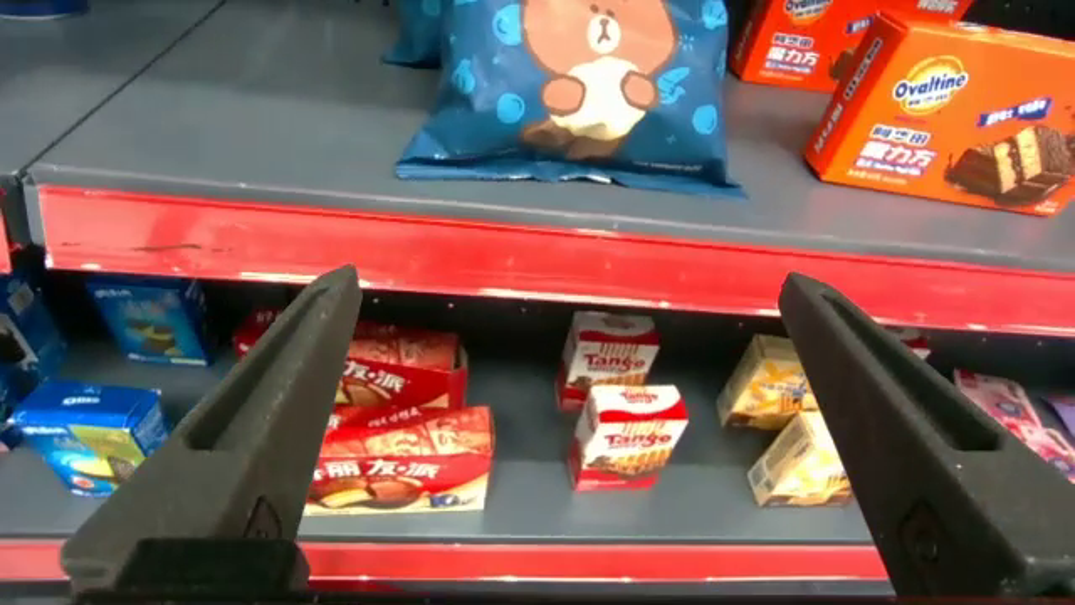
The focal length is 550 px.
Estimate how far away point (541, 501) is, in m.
0.630
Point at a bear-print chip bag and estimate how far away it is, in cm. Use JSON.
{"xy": [580, 93], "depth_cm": 30.1}
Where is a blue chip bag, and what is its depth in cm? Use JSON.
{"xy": [415, 51], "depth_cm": 41.4}
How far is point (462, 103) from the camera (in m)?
0.299
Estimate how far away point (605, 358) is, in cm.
66.9
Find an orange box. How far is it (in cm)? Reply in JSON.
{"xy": [946, 126], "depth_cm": 35.5}
